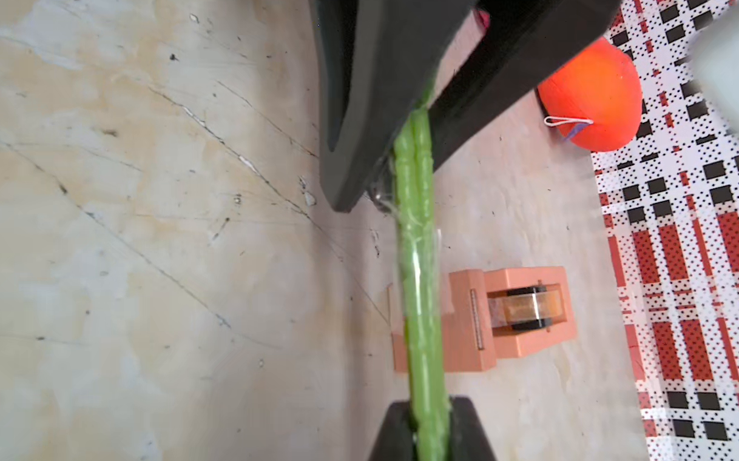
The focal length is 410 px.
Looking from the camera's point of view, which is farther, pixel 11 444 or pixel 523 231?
pixel 523 231

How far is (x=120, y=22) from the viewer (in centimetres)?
17.0

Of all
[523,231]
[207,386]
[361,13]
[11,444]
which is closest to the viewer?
[361,13]

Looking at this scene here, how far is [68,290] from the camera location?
14.6 centimetres

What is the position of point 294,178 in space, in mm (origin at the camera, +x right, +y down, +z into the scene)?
(-35, -25, 208)

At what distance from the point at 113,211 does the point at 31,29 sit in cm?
6.2

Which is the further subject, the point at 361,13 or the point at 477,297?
the point at 477,297

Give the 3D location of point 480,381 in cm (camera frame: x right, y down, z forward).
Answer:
(7.7, 9.5, 27.4)

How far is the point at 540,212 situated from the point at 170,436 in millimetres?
348

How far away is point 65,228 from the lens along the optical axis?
5.84 inches

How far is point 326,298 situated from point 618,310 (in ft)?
1.418

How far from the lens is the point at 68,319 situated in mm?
145

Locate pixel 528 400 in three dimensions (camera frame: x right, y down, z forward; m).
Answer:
(0.124, 0.122, 0.308)

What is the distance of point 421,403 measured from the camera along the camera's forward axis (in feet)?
0.289

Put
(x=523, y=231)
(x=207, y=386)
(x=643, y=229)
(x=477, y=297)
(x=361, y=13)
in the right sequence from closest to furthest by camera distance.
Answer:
(x=361, y=13)
(x=207, y=386)
(x=477, y=297)
(x=523, y=231)
(x=643, y=229)

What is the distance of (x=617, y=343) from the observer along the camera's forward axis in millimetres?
453

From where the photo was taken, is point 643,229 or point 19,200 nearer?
point 19,200

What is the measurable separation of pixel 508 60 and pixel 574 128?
1.204 ft

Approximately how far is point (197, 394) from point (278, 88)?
134mm

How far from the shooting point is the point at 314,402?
19.2 centimetres

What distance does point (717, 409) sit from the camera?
438mm

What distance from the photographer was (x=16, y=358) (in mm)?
136

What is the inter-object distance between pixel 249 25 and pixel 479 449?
20.3cm
